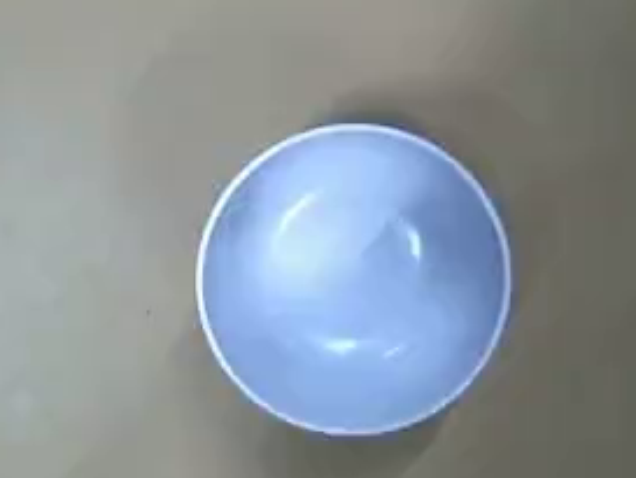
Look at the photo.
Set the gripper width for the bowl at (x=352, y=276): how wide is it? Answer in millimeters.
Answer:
Around 140 mm
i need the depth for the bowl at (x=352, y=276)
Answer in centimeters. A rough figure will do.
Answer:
Around 44 cm
